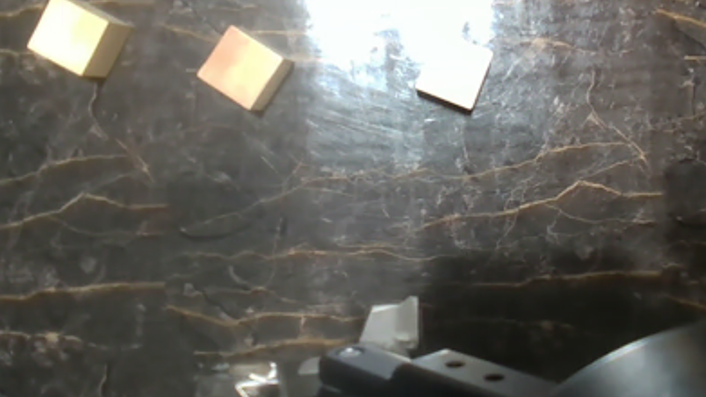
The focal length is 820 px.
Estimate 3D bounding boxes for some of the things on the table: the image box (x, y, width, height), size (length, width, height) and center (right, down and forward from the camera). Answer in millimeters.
1. wooden cube: [197, 27, 96, 85]; [34, 31, 30]; [-51, -64, 411] mm

